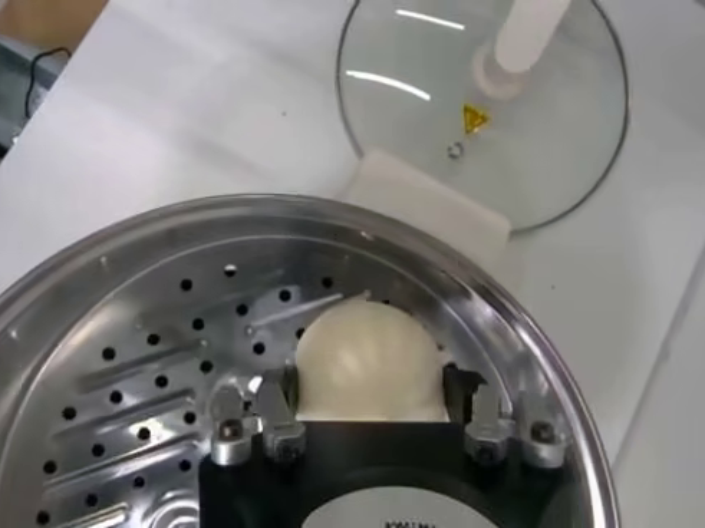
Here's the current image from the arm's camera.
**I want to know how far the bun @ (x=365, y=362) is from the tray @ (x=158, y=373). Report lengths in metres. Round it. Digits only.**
0.11

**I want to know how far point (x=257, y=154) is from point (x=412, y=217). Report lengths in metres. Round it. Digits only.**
0.23

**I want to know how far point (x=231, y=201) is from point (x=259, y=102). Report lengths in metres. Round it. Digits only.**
0.26

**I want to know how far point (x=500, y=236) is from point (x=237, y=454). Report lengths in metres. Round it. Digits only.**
0.16

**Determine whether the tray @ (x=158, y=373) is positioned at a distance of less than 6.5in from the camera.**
no

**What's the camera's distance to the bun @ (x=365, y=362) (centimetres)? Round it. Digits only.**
23

